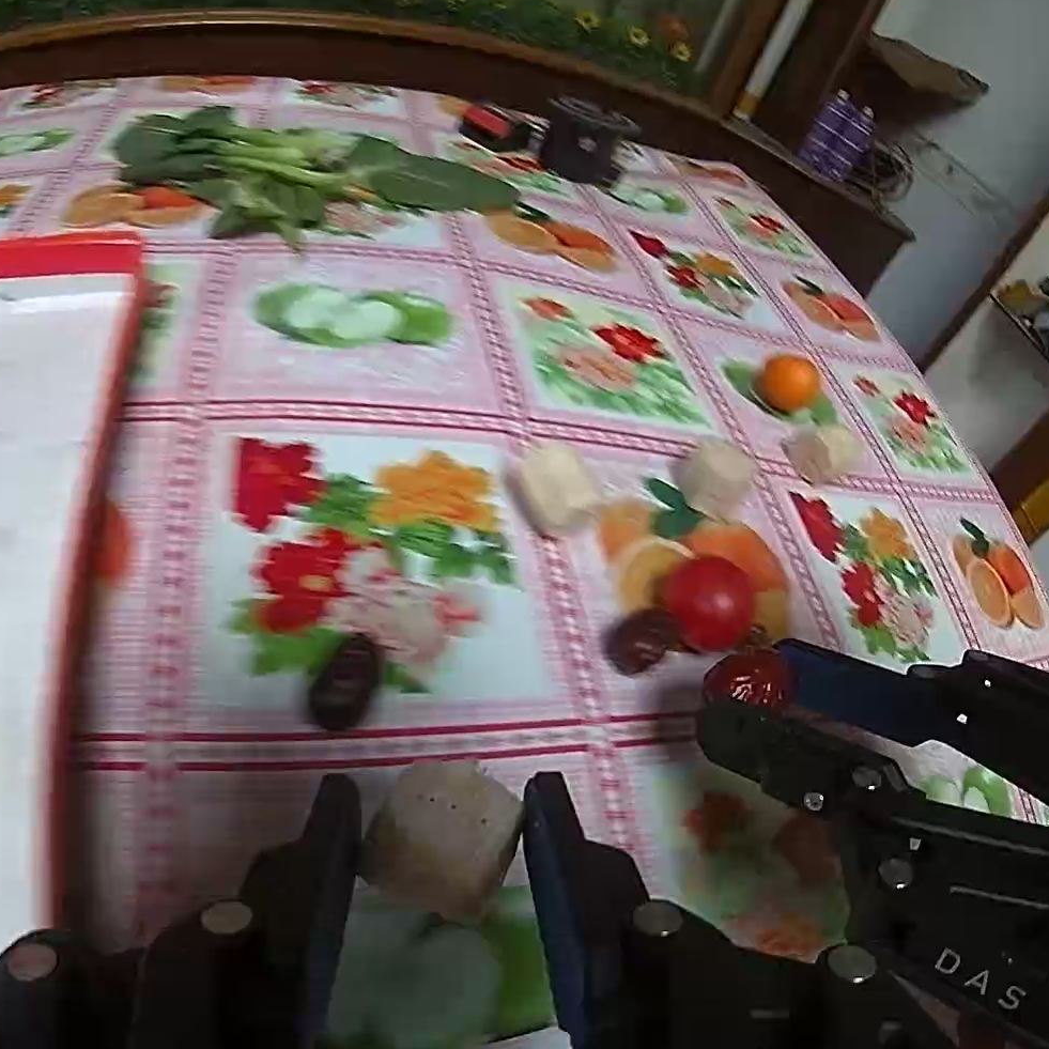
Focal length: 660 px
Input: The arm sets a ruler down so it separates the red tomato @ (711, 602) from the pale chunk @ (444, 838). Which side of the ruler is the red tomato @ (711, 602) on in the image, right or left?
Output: right
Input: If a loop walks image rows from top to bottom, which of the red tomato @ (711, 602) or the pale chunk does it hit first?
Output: the red tomato
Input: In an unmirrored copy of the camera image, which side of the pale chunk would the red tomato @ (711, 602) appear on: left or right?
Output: right
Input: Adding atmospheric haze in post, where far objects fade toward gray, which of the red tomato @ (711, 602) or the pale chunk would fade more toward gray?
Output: the red tomato
